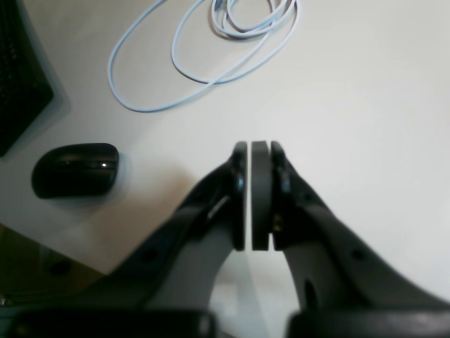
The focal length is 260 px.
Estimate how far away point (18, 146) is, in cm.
36.7
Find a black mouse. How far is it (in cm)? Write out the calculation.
Pixel: (75, 169)
Endpoints: (74, 144), (76, 197)
Span in the image = sqrt((76 - 74)^2 + (197 - 144)^2) = 53 px
Actual span ≈ 5.7 cm
Distance = focal length * actual span / span in the image = 260 * 5.7 / 53 = 28.0 cm
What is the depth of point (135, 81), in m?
0.325
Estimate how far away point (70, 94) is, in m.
0.362
